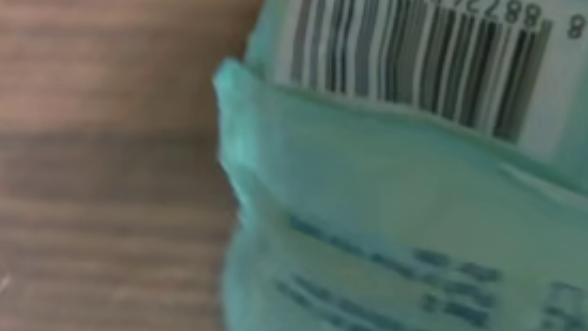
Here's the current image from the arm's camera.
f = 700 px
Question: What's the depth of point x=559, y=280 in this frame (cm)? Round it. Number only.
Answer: 7

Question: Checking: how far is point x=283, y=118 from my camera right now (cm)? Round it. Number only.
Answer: 9

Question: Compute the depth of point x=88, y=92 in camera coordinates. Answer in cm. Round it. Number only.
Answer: 10

